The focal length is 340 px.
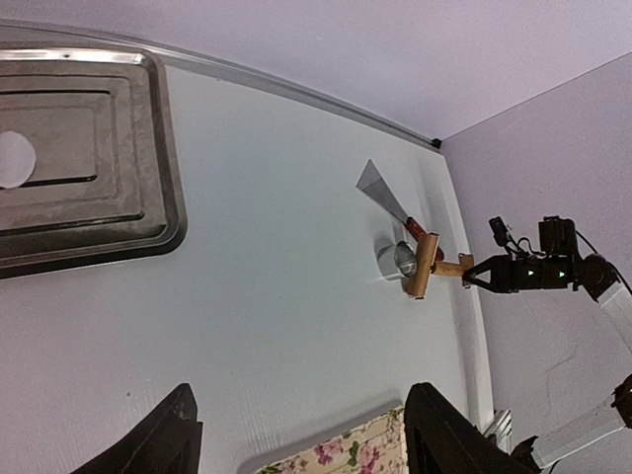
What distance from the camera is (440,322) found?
60.0 centimetres

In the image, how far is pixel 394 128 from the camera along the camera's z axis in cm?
71.9

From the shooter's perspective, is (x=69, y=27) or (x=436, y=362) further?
(x=436, y=362)

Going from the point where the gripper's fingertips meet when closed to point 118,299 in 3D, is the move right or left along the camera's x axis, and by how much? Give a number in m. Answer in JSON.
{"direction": "left", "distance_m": 0.174}

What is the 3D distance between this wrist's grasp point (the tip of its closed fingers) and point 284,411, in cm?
29.5

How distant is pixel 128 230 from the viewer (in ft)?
0.97

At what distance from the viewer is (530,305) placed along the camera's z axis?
66.9 cm

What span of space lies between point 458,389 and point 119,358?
0.62 meters

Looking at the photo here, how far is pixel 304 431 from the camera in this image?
1.152ft

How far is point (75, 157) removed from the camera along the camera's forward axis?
0.27m

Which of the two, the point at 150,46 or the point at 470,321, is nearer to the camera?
the point at 150,46

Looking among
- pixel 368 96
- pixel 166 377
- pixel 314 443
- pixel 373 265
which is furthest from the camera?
pixel 368 96

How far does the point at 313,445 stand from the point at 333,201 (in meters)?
0.34

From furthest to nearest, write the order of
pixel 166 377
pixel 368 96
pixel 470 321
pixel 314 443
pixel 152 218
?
pixel 470 321
pixel 368 96
pixel 314 443
pixel 152 218
pixel 166 377

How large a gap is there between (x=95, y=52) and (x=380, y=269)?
0.50 metres

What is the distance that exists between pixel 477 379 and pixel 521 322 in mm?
180

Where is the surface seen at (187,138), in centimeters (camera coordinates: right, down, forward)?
(-14.0, -10.7, 36.5)

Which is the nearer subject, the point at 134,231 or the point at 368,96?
the point at 134,231

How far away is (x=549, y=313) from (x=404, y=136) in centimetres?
54.6

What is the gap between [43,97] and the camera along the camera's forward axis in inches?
10.16

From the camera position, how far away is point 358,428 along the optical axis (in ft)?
1.31

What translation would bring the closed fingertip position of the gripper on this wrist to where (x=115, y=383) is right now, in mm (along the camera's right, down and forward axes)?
(-172, 84, 152)

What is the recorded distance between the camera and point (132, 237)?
0.970ft

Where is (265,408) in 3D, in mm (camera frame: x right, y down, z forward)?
(-46, 194, 331)

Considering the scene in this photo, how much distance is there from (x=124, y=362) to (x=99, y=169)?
18.8 centimetres

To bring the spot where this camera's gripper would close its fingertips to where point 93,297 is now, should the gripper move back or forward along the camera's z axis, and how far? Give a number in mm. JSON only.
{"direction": "forward", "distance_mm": 163}

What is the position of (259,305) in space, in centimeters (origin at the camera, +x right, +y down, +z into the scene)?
(-5.4, 8.3, 36.7)
